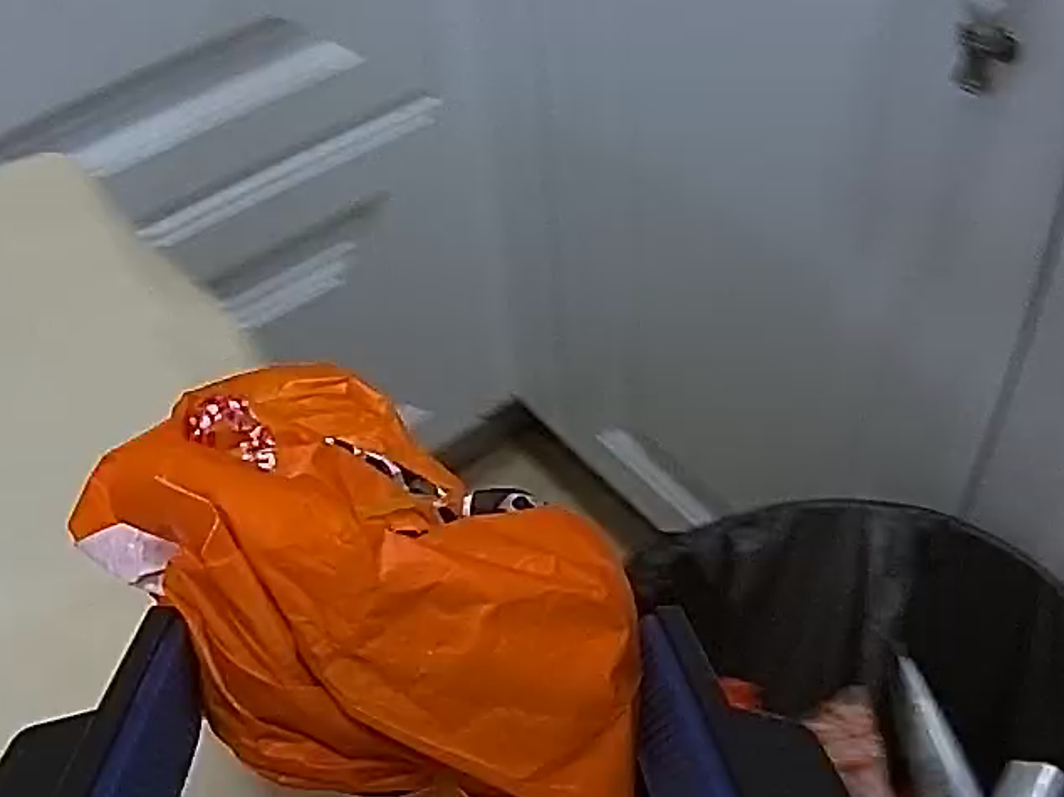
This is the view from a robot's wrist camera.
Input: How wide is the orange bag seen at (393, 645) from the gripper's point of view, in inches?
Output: Roughly 1.6in
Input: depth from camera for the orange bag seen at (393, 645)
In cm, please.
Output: Roughly 10.1cm
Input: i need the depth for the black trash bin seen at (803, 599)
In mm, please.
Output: Roughly 466mm
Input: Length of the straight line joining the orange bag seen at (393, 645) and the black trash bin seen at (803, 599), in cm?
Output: Roughly 41.8cm
